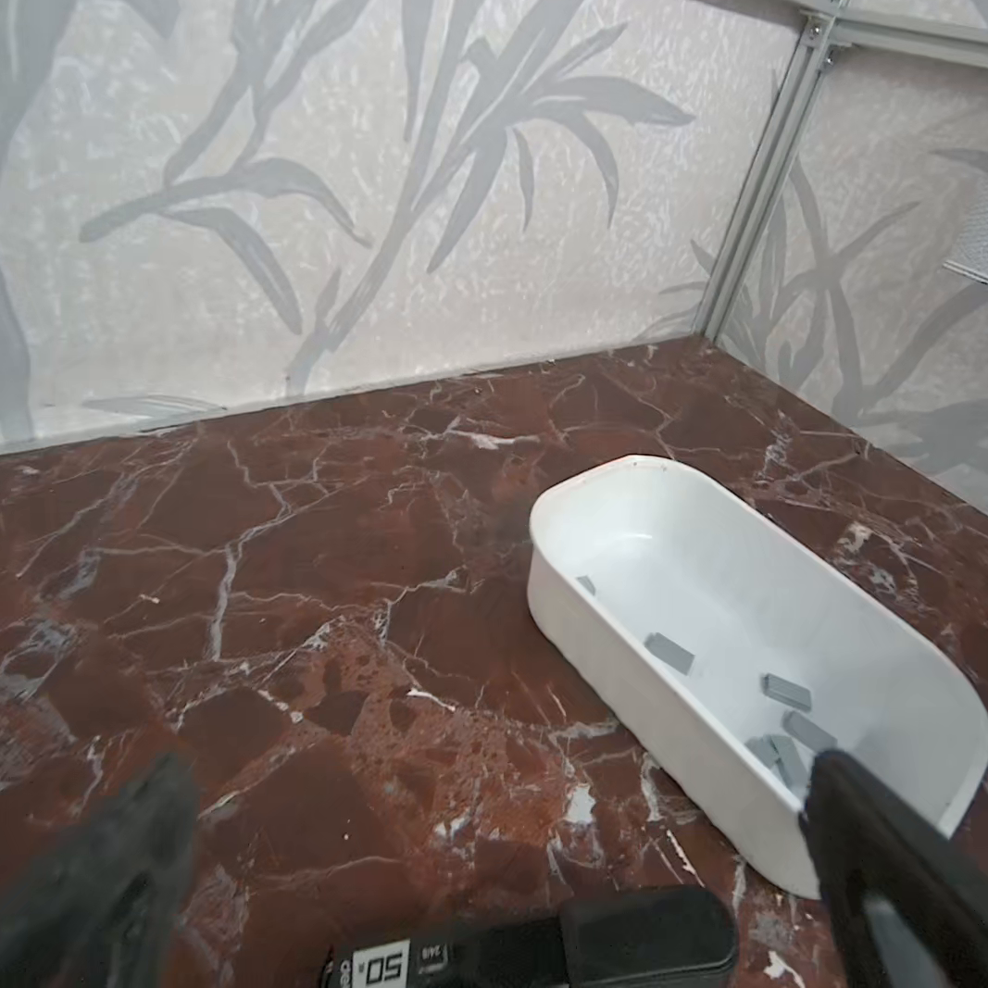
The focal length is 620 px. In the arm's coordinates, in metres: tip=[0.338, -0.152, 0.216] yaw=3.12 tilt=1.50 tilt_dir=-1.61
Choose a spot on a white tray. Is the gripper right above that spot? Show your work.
White tray: at (655, 554)
Spot straight below the gripper: below the picture
Gap right in the picture ≈ 0.161 m
Gap up in the picture ≈ 0.306 m
Picture right, in the arm's axes = (cos(yaw), sin(yaw)) = (cos(3.12), sin(3.12)) = (-1.000, 0.022)
Picture up, in the arm's axes = (-sin(yaw), cos(yaw)) = (-0.022, -1.000)
Move = gap right × picture right + gap up × picture up = 0.161 × (-1.000, 0.022) + 0.306 × (-0.022, -1.000) = (-0.168, -0.302) m
Target = tip + move = (0.338, -0.152) + (-0.168, -0.302) = (0.170, -0.454) m
Length of the move = √((-0.168)² + (-0.302)²) = 0.346 m
Lined up (within 0.02 m)? 0.346 ≥ 0.02, so no
